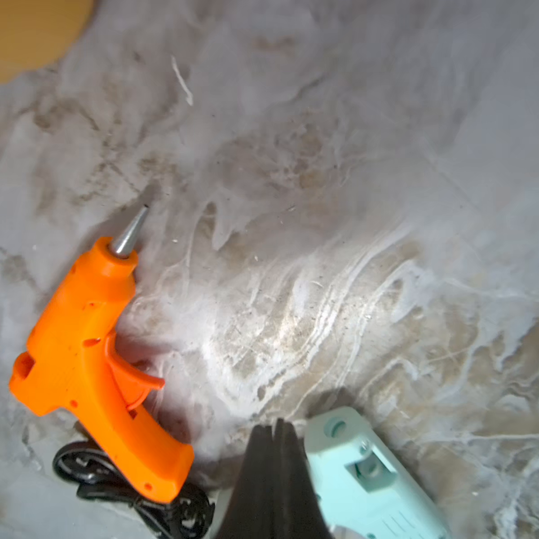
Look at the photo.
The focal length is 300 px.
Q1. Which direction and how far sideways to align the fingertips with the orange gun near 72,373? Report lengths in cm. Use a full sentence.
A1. In the left-right direction, the orange gun near 72,373 is displaced from the claw by 9.9 cm to the left.

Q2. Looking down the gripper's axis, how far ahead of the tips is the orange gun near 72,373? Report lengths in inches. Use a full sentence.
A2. The orange gun near 72,373 lies ahead of the gripper tips, along the gripper axis, by 1.8 in.

